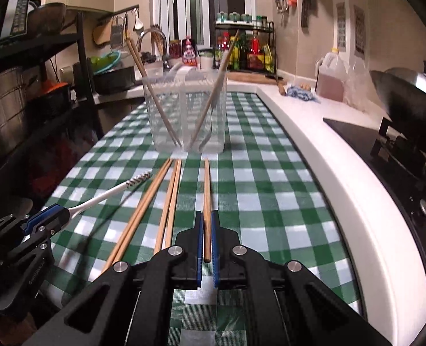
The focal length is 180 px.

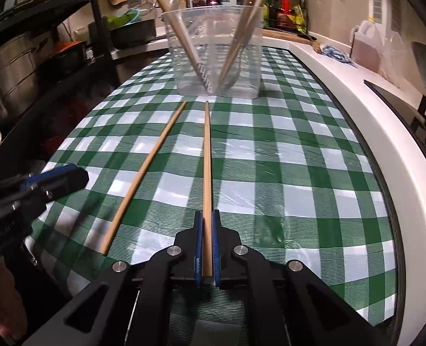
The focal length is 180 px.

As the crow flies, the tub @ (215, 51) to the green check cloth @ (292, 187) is 219 millimetres.
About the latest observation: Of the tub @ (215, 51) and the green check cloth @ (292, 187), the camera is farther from the tub.
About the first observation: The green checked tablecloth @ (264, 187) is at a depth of 263 millimetres.
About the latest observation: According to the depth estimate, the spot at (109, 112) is 274 millimetres from the camera.
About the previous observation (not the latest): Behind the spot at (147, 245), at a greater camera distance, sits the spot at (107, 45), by 775 millimetres.
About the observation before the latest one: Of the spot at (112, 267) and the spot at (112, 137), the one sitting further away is the spot at (112, 137).
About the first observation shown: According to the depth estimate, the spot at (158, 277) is 61 millimetres from the camera.
